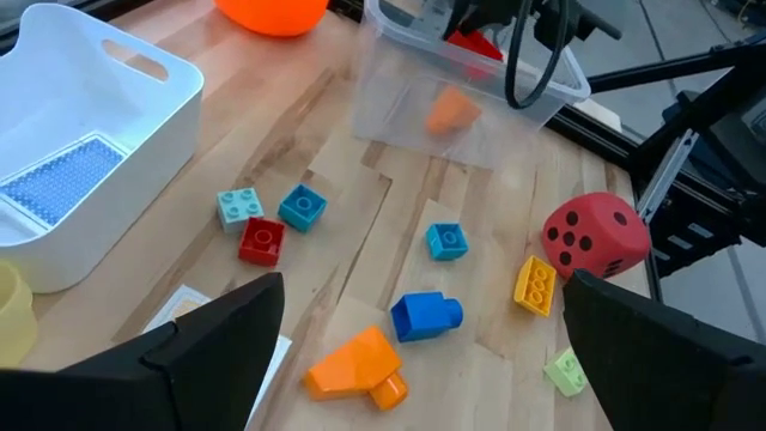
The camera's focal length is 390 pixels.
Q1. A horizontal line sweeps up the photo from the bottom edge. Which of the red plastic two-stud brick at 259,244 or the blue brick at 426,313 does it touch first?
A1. the blue brick

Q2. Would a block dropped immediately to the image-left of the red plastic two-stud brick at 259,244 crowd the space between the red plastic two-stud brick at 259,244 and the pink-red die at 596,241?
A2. no

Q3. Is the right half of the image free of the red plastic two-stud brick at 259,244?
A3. yes

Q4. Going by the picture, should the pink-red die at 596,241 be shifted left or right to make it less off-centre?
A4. left

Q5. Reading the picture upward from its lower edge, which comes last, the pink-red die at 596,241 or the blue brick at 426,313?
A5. the pink-red die

